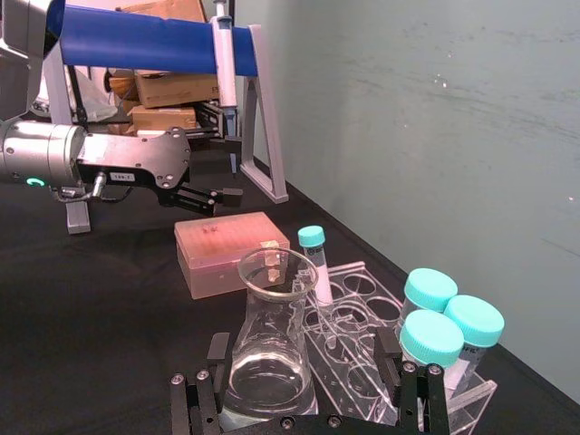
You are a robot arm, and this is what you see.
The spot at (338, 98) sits 110.3 cm from the camera.
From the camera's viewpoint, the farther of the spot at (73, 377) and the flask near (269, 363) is the spot at (73, 377).
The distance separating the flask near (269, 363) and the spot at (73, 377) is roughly 18.7 cm.
